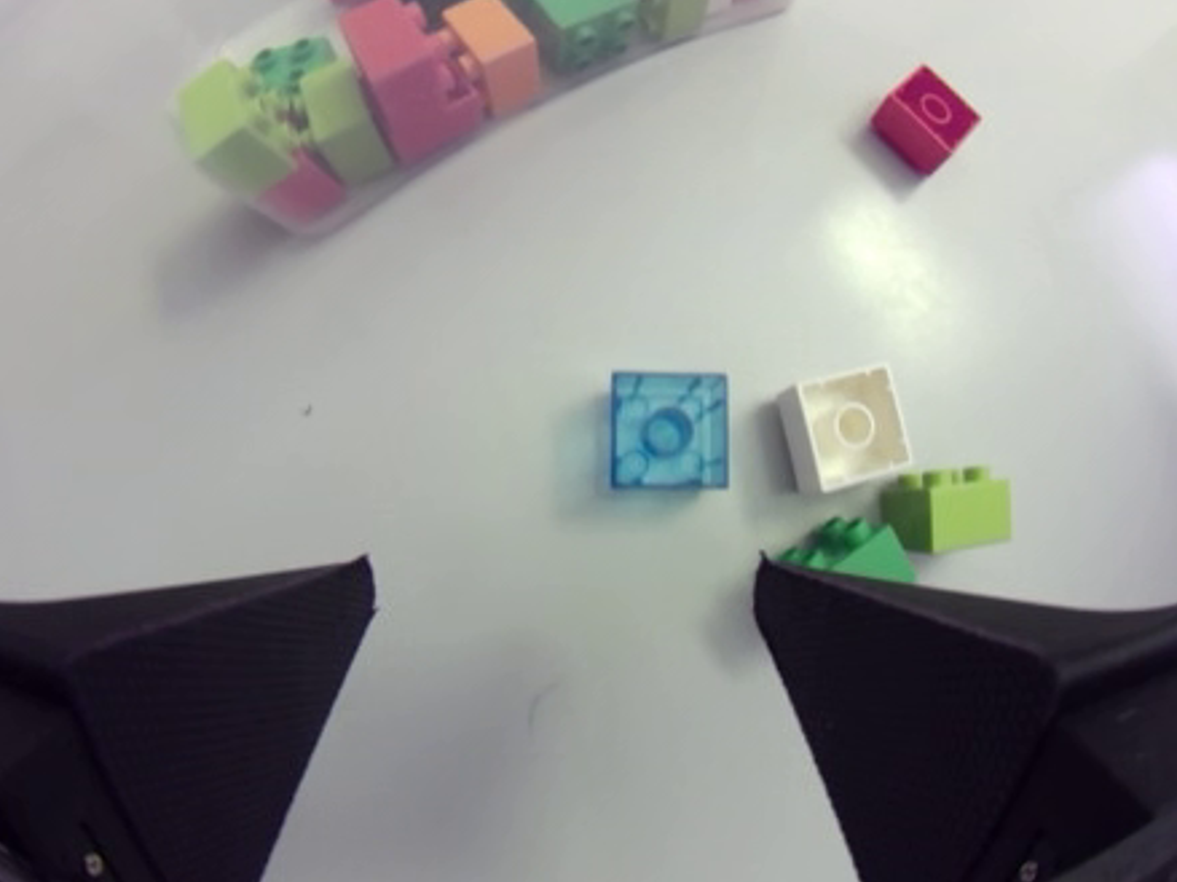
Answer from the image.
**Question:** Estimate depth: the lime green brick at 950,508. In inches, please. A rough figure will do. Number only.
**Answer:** 6

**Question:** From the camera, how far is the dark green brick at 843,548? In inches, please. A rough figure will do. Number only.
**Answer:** 6

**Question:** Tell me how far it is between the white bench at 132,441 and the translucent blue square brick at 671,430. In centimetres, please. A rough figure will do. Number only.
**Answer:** 19

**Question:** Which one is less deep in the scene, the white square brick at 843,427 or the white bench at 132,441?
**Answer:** white square brick

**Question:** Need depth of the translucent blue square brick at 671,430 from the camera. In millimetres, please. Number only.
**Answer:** 160

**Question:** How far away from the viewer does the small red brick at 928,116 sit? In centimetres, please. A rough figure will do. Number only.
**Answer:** 17

